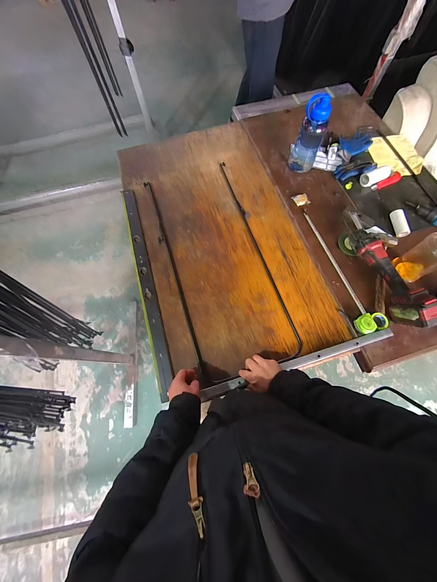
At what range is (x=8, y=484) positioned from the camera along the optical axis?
1.209 m

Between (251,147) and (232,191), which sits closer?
(232,191)

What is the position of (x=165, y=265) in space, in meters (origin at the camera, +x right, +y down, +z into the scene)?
(-0.201, -0.098, 0.819)

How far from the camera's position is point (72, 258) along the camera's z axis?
172.6cm

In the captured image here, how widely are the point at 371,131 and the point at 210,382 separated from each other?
1.373 m

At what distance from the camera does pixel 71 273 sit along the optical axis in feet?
5.565

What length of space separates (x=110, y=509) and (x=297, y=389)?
16.17 inches

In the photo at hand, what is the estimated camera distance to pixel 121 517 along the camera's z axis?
1.038 ft

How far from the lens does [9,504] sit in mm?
1181

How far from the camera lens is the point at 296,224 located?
86.9cm

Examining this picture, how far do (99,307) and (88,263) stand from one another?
0.412 m

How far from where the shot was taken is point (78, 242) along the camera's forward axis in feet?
5.784

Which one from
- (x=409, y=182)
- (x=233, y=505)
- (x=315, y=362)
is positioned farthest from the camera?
(x=409, y=182)

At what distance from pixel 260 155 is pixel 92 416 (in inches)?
68.78

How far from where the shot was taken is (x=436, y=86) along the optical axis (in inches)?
38.67

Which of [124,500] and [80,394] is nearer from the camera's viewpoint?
[124,500]

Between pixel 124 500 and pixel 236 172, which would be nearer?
pixel 124 500

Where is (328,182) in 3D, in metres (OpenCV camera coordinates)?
(0.491, -0.484, 0.952)

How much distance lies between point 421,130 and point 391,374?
1.349 metres

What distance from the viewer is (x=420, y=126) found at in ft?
3.480

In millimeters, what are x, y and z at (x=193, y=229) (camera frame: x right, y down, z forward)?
(-100, -253, 879)

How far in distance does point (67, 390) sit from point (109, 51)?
2.525 meters

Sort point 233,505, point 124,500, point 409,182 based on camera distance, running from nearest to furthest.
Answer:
point 233,505, point 124,500, point 409,182
